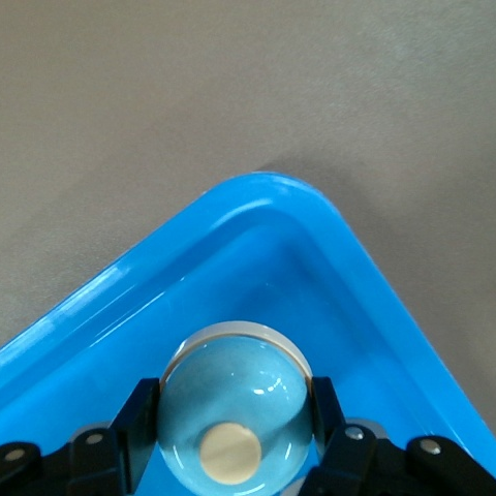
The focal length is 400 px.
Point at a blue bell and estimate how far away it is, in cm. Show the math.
Location: (235, 398)
Opposite edges: (157, 408), (311, 408)
Size in pixels = 311 - 157 = 154 px
True size ~ 5.3 cm
Depth = focal length * true size / size in pixels = 400 * 5.3 / 154 = 13.8 cm
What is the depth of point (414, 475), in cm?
10.1
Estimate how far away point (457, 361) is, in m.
0.202
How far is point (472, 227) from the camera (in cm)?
19.1
